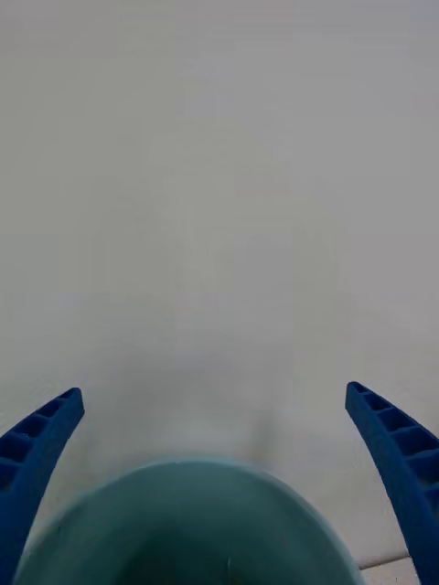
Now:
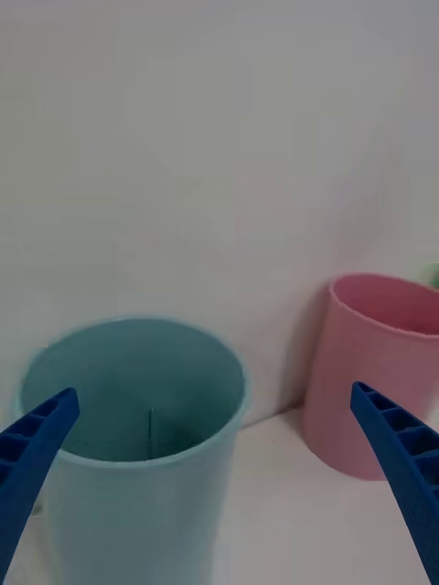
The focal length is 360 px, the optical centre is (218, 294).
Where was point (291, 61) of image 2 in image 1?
out of view
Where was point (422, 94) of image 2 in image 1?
out of view
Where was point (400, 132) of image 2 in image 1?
out of view
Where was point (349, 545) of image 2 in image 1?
out of view
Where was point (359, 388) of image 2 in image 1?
on the gripper
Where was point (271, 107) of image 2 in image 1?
out of view
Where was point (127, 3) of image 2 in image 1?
out of view
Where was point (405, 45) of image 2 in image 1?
out of view
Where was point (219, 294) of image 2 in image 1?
[343, 419]
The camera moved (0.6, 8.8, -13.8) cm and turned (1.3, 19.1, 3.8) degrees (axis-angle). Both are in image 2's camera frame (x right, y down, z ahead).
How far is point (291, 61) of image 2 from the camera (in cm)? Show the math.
Match in image 1: out of view, so can't triangulate
Estimated depth ~ 32.6 cm
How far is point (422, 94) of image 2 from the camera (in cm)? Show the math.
Match in image 1: out of view, so can't triangulate
Estimated depth ~ 41.4 cm
